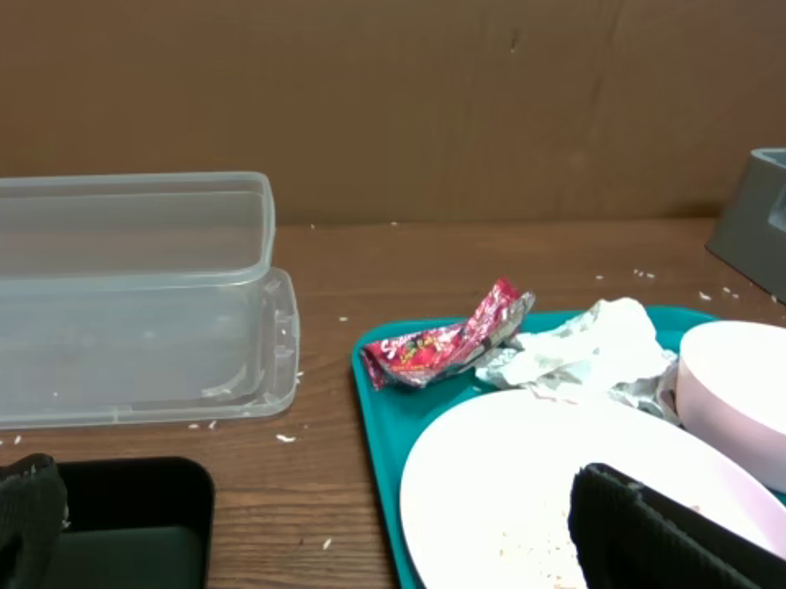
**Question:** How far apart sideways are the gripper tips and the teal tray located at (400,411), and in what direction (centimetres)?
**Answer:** right 5.3 cm

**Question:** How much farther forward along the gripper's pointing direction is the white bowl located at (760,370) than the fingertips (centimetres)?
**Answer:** 22.0 cm

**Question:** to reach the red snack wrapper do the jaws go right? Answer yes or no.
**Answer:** yes

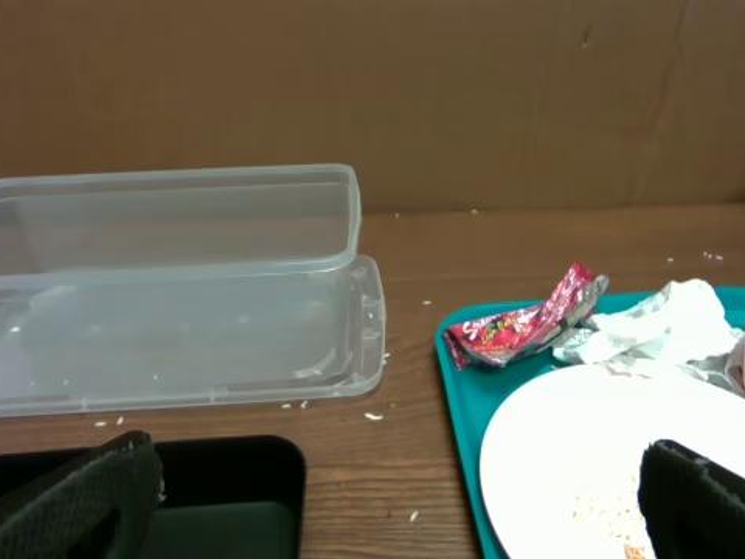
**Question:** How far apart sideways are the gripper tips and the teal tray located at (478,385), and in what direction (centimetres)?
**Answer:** right 5.3 cm

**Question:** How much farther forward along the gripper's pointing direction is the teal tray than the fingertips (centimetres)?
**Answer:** 21.1 cm

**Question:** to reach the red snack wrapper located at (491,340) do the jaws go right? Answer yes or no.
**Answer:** yes

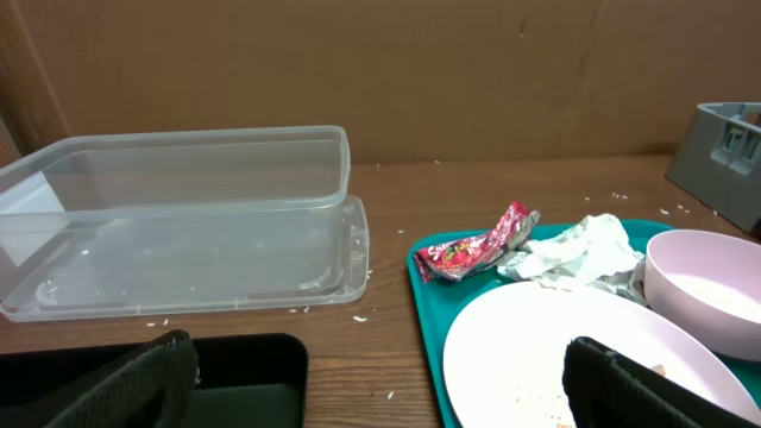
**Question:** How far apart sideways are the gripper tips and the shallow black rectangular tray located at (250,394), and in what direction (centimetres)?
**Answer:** left 9.0 cm

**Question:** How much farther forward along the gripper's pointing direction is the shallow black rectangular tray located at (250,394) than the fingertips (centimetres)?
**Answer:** 11.4 cm

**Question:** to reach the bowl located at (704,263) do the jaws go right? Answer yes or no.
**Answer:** yes

